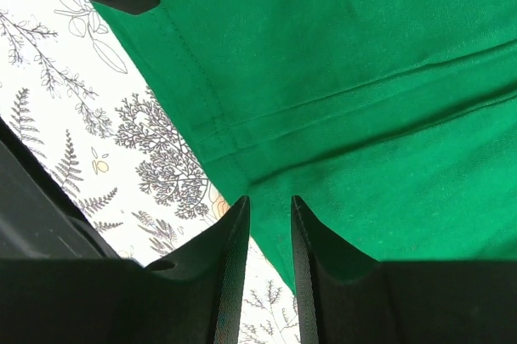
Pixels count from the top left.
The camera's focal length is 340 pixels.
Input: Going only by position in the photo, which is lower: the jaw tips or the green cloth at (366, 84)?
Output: the jaw tips
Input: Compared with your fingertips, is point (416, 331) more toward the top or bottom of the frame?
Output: bottom
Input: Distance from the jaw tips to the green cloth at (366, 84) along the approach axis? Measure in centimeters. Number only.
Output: 3.9
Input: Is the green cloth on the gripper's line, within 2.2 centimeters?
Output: no
